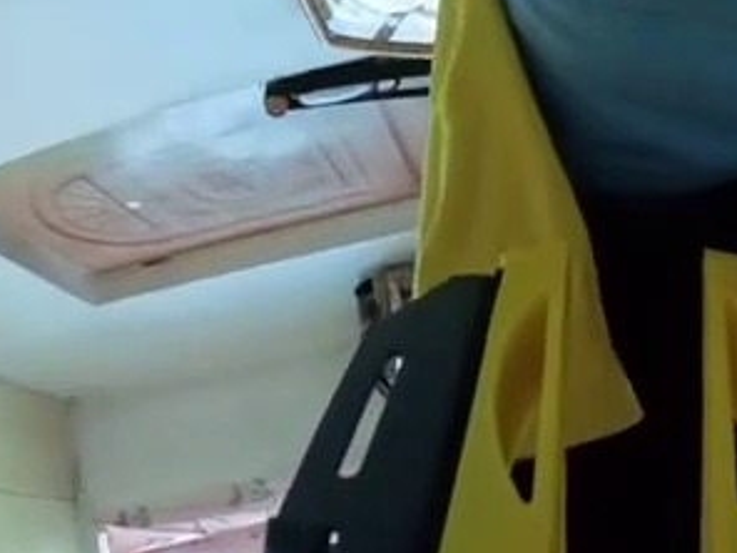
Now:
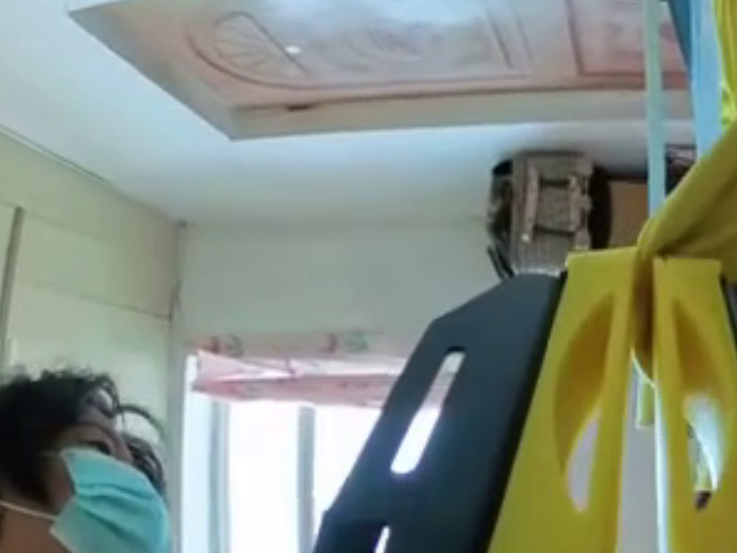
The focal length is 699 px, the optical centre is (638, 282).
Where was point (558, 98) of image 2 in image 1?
[399, 209]
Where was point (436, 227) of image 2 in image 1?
[313, 359]
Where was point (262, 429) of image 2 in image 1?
out of view
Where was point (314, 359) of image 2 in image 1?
[223, 515]
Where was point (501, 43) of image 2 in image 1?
[332, 163]
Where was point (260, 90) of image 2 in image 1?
[112, 251]
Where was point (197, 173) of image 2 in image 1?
[69, 345]
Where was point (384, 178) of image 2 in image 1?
[252, 318]
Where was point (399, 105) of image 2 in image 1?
[250, 243]
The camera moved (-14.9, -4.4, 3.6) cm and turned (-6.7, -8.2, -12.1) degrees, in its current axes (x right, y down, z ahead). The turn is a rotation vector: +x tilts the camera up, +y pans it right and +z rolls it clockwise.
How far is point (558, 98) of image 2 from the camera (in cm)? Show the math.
Same point in image 1: (399, 209)
Lens distortion: too large to triangulate
Estimated depth ≈ 326.6 cm
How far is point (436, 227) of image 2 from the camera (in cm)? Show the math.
Same point in image 1: (313, 359)
Lens distortion: too large to triangulate
Estimated depth ≈ 438.6 cm
